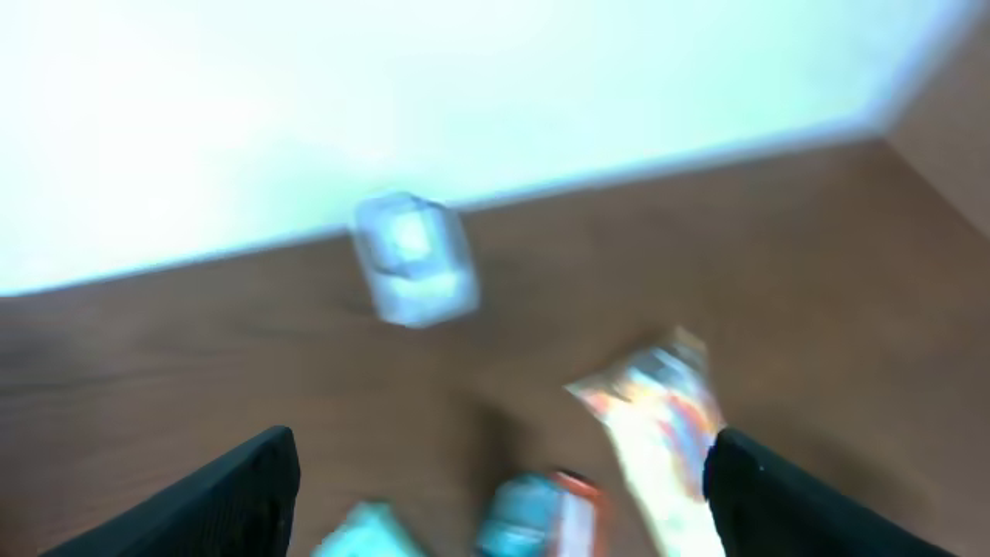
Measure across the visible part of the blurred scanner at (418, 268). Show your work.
Actual size ~ 15.0 cm
Edge pixels: (393, 193), (436, 322)
Size in the image = sqrt((436 - 393)**2 + (322 - 193)**2) = 136 px
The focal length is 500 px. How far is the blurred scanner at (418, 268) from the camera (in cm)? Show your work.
Depth = focal length * actual size / size in the image = 500 * 15.0 / 136 = 55.1 cm
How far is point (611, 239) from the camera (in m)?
0.648
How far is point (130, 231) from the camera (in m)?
0.533
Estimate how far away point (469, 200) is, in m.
0.659
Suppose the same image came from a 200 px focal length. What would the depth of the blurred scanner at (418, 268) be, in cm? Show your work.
Depth = focal length * actual size / size in the image = 200 * 15.0 / 136 = 22.1 cm
